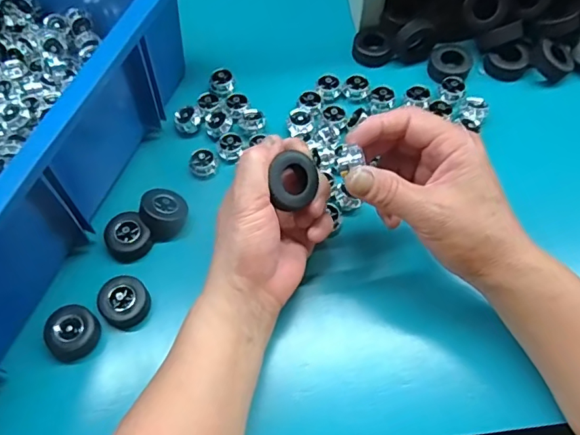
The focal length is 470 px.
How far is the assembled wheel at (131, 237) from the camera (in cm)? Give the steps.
Endpoints: (113, 217), (141, 258)
Physical size ~ 4.0 cm
Size in the image = sqrt((141 - 113)**2 + (258 - 217)**2) = 50 px
Depth = focal length * physical size / size in the image = 470 * 4.0 / 50 = 37.6 cm
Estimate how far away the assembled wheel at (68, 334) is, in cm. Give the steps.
Endpoints: (72, 304), (72, 362)
Physical size ~ 4.3 cm
Size in the image = 362 - 304 = 58 px
Depth = focal length * physical size / size in the image = 470 * 4.3 / 58 = 34.8 cm
